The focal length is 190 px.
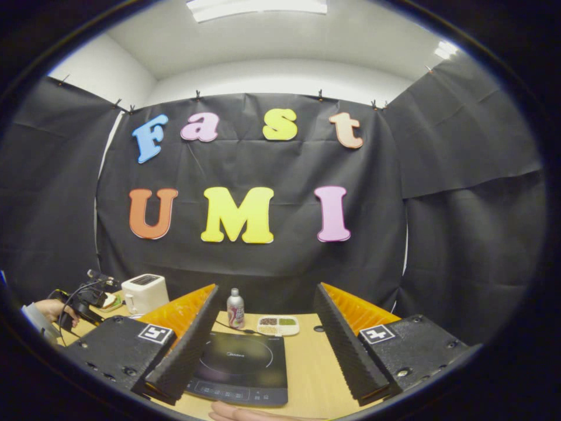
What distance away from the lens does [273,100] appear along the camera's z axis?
3.464ft

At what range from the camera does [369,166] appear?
0.937m

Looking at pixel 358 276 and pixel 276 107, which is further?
pixel 276 107

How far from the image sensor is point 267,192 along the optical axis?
37.57 inches

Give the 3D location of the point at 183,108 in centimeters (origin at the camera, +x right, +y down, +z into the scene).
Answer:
(-63.9, -80.0, 97.8)

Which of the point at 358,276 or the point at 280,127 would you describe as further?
the point at 280,127

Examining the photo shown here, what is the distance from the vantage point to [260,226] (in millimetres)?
921

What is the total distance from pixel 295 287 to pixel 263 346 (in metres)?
0.453

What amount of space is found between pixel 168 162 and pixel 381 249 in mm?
1303

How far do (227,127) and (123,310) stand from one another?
4.108ft

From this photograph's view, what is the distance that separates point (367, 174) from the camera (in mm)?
933

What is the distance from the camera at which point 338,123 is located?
3.319 feet

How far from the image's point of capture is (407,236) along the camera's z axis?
0.858m

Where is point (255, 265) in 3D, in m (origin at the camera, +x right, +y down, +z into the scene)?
(-0.121, 0.302, 0.875)

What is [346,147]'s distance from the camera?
97.9 centimetres

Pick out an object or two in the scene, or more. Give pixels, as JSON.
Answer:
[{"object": "cooktop", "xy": [241, 359]}]

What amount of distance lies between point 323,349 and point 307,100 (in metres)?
1.486
